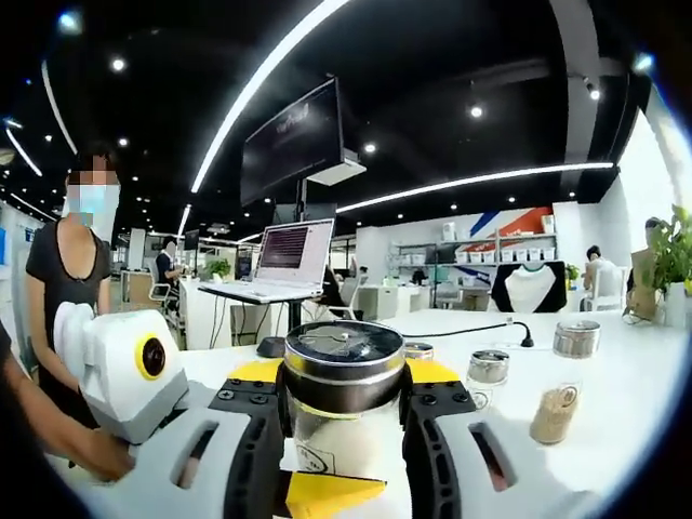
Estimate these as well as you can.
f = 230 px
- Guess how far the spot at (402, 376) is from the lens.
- 9.2 cm.
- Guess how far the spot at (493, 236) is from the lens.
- 434.0 cm.
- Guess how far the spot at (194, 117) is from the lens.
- 220.2 cm.
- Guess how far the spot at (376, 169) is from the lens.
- 395.3 cm.
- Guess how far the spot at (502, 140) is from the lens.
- 249.1 cm.
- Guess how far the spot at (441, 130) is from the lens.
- 266.8 cm.
